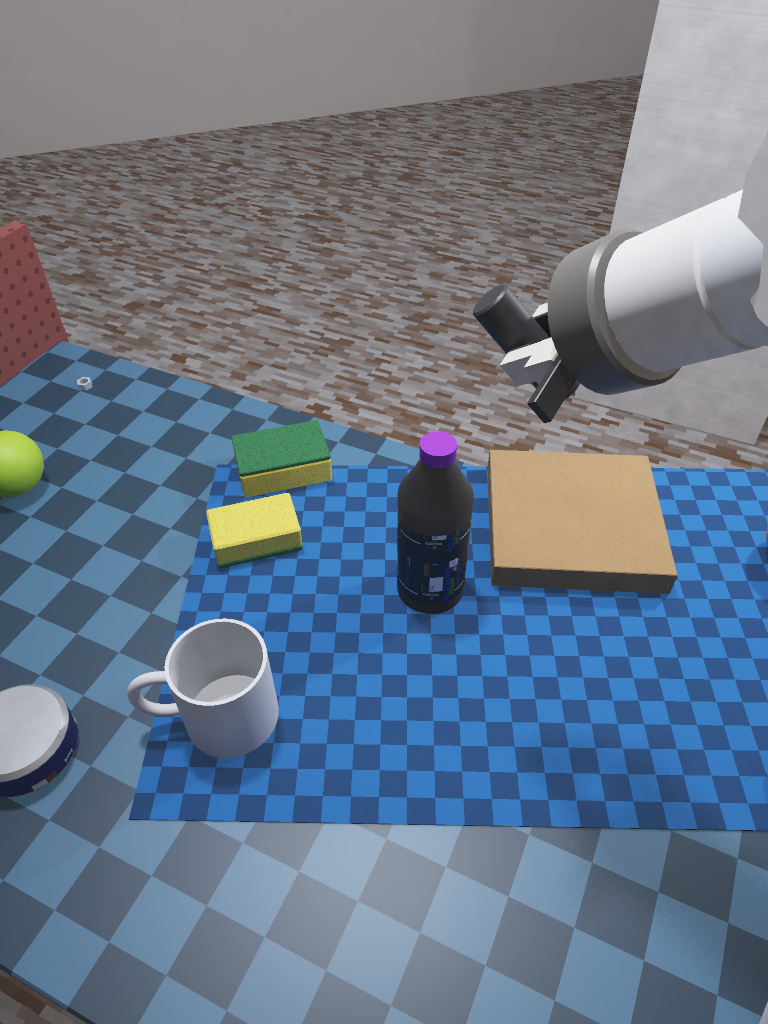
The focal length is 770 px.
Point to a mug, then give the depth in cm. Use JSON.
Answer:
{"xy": [214, 676], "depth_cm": 67.3}

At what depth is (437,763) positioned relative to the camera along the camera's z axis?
0.627 meters

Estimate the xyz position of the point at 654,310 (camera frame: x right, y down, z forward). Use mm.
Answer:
(120, -89, 341)

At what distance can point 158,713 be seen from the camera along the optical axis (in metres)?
0.633

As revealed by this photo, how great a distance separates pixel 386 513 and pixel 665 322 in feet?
1.649

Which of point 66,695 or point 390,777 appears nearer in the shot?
point 390,777

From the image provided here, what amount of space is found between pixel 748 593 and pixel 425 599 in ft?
1.031

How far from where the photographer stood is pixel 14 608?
739mm

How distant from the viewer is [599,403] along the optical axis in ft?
6.936

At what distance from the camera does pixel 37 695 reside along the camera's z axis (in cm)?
63.5

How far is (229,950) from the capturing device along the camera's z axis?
0.535 m

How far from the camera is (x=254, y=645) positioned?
63.1 cm

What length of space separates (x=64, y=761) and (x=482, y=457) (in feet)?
4.884

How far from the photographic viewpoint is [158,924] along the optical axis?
547mm

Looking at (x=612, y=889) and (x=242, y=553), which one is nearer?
(x=612, y=889)

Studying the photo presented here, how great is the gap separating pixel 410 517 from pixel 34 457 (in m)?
0.436

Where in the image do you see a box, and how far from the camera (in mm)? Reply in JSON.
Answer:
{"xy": [577, 523], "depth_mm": 767}

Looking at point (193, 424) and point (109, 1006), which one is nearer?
point (109, 1006)

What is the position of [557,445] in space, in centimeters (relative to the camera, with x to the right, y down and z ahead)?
(45.2, -17.3, 200.6)
